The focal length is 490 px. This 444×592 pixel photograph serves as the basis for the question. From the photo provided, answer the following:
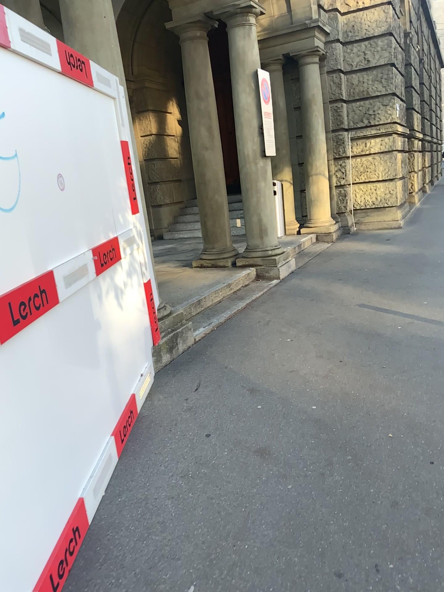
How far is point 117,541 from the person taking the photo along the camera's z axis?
2.05 metres

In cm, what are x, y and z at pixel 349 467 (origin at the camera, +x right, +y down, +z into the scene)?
(62, 86, 237)

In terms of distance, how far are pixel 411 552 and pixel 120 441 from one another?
5.19 ft

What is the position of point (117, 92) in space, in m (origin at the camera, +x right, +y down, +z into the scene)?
(-0.72, -1.38, 3.44)

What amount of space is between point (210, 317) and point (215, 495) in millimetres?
2662

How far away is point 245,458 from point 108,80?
2477mm

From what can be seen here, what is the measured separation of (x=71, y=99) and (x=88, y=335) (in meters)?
1.19

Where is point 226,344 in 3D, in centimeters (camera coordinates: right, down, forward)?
(5, 47, 417)

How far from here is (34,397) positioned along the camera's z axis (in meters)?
1.83

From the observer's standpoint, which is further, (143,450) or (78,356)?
(143,450)

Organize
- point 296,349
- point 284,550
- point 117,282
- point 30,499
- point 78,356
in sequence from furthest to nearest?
point 296,349 → point 117,282 → point 78,356 → point 284,550 → point 30,499

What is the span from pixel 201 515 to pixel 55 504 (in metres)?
0.62

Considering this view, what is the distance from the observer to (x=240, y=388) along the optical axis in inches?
131

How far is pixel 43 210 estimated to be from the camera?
2.05 meters

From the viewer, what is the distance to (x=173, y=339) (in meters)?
4.12

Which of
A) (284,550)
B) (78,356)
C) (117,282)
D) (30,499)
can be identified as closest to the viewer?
(30,499)

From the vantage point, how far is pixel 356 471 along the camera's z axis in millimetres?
2332

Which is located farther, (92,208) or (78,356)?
(92,208)

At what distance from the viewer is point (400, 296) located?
4902 millimetres

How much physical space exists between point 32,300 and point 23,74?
2.96ft

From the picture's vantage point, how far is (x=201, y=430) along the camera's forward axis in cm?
285

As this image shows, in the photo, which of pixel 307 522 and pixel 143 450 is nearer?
pixel 307 522

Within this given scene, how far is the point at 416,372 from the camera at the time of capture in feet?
10.8
